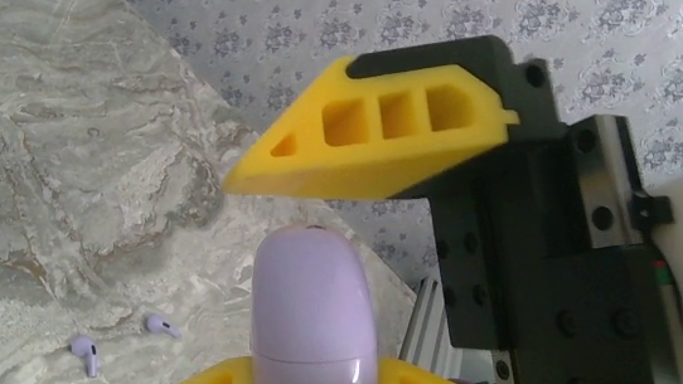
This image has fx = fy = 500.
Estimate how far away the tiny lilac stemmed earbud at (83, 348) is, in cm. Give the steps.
Physical size ≈ 2.7 cm
Edge pixels: (76, 338), (96, 366)
Size in the image = √((96 - 76)² + (366 - 338)²) = 34 px
Depth = focal length × physical size / size in the image = 500 × 2.7 / 34 = 39.7 cm
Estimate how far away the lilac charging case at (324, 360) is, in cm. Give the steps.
Physical size ≈ 1.8 cm
Edge pixels: (253, 364), (375, 358)
Size in the image = √((375 - 253)² + (364 - 358)²) = 122 px
Depth = focal length × physical size / size in the image = 500 × 1.8 / 122 = 7.4 cm
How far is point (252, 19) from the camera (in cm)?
72.4
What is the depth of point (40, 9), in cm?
57.8
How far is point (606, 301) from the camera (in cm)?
11.2
